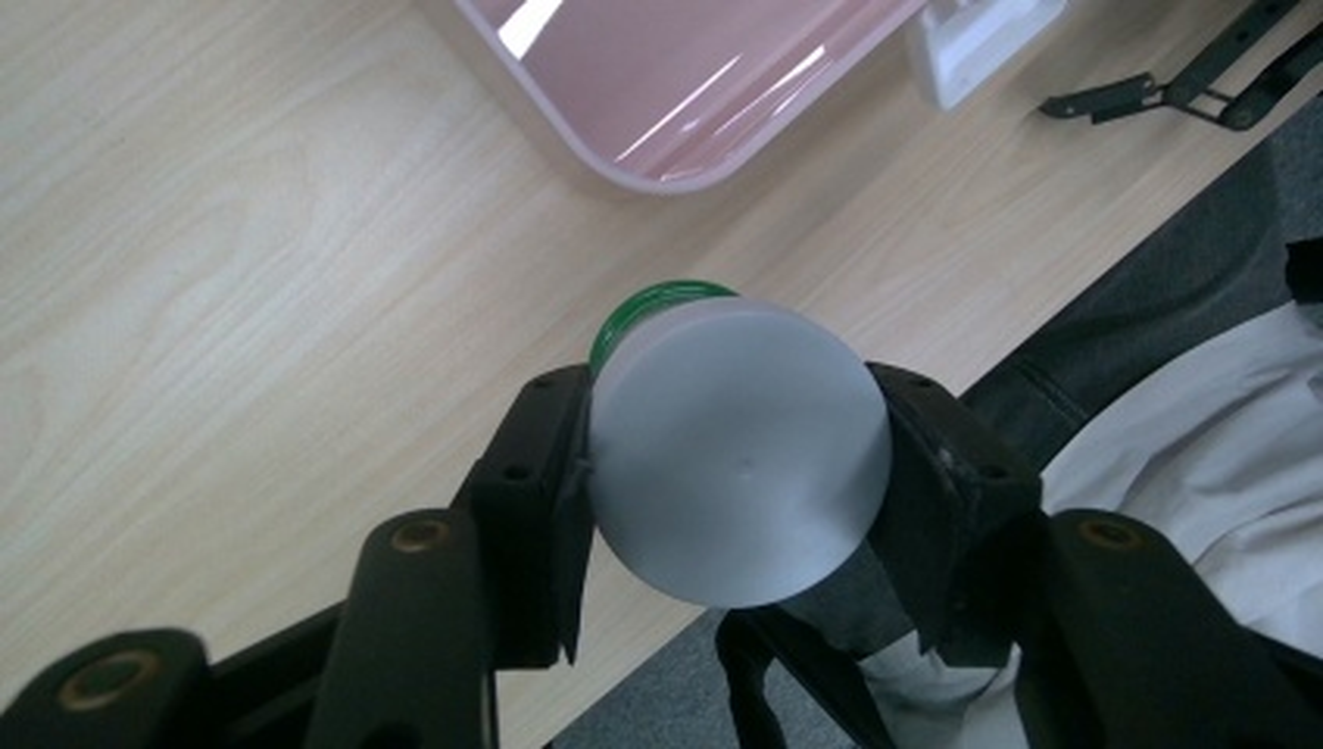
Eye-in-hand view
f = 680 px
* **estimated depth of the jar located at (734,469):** 8.9 centimeters
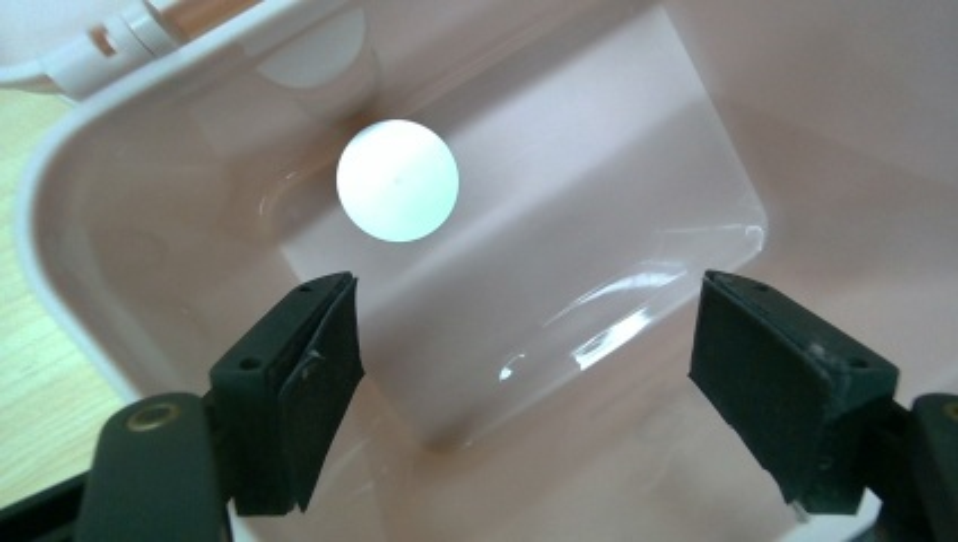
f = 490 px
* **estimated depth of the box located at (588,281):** 23.2 centimeters
